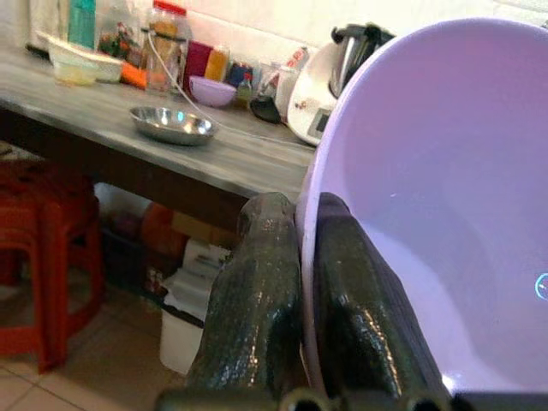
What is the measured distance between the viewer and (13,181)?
84.0 cm

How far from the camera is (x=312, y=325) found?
0.217 ft

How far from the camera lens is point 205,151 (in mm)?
588

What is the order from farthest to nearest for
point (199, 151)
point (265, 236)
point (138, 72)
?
point (138, 72) → point (199, 151) → point (265, 236)

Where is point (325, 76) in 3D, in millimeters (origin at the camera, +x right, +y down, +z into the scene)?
(138, -327, 915)

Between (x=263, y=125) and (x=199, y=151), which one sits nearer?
(x=199, y=151)

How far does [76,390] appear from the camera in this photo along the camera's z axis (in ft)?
2.86

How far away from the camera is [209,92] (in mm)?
976

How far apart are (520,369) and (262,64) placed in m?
1.12

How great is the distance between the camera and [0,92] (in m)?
0.56

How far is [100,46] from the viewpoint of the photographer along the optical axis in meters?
1.08

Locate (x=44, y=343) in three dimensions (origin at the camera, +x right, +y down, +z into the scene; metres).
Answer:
(-0.589, 0.369, 0.881)

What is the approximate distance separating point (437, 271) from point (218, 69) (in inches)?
42.89

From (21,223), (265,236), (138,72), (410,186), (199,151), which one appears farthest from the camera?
(138,72)

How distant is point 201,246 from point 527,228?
3.367ft

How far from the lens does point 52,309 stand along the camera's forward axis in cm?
86.6

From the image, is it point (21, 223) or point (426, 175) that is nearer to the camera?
point (426, 175)

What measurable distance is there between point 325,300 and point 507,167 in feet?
0.34

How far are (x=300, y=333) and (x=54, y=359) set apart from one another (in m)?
1.10

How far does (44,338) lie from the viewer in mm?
881

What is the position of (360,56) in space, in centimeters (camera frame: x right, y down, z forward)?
(20.0, -32.8, 79.0)

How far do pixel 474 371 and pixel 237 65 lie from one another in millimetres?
1094

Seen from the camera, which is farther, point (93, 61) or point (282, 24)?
point (282, 24)
